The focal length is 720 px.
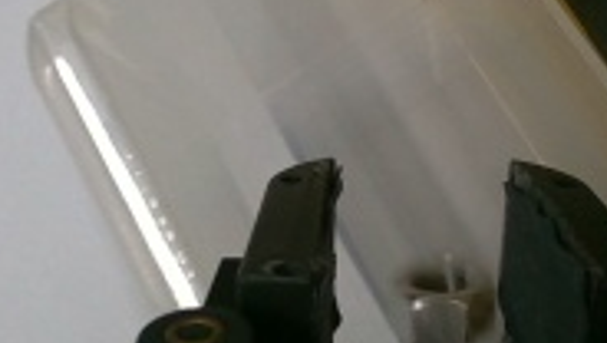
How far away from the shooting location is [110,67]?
12.8 centimetres

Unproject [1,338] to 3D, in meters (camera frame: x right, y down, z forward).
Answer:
(-0.092, 0.051, 0.225)

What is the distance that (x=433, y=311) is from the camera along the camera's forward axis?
19.1 cm

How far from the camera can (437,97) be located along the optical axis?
0.21 metres

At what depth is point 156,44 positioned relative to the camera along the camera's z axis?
0.15 meters

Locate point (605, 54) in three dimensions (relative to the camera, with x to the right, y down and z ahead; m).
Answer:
(0.083, -0.032, 0.192)

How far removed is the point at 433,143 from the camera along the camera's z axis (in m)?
0.21

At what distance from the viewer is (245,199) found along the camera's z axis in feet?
0.72

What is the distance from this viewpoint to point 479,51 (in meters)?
0.21

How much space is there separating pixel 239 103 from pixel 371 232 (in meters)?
0.06

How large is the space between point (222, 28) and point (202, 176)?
67mm

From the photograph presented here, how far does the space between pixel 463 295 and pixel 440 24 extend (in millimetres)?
83

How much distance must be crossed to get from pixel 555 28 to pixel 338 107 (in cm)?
10.9

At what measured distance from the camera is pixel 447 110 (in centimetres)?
21.3

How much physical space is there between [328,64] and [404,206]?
0.165 ft

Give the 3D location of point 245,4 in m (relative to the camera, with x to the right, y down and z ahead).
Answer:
(-0.013, -0.038, 0.165)

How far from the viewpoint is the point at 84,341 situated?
0.721ft

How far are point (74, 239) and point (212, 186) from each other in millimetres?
46
